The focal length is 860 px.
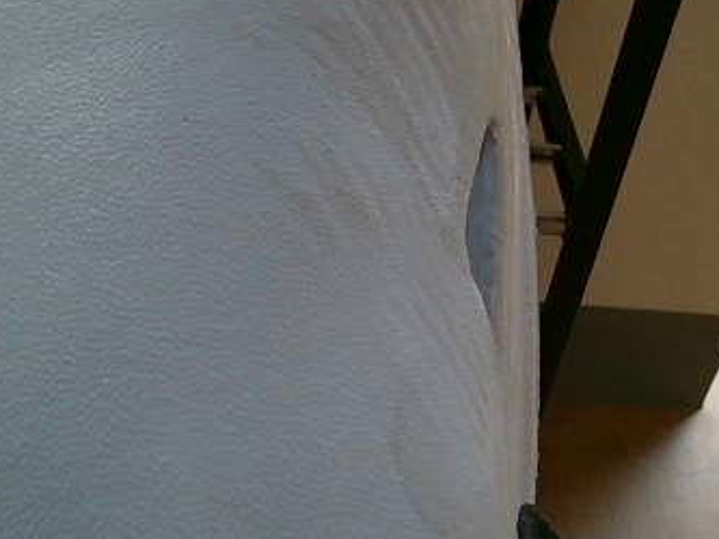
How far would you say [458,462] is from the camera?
2.84 inches

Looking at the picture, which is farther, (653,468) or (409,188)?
(653,468)

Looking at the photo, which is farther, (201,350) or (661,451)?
(661,451)

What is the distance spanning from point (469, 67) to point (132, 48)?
0.115 ft

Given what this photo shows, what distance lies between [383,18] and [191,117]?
0.92 inches

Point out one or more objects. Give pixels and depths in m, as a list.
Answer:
- slipper [143, 270]: 0.069 m

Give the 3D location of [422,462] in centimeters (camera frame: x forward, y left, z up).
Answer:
(7.0, -0.5, -1.6)

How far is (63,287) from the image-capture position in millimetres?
69

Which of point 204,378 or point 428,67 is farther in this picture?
point 428,67

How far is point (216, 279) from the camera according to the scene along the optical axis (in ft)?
0.225

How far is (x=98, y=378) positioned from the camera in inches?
2.56

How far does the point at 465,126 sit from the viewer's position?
0.293 feet

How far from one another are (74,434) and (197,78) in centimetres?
3.2

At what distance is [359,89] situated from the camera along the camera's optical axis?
0.267ft

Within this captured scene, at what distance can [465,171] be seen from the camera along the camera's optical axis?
87mm

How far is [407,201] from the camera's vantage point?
8.0cm

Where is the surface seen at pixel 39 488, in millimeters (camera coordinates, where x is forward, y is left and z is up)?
(62, 23, -16)
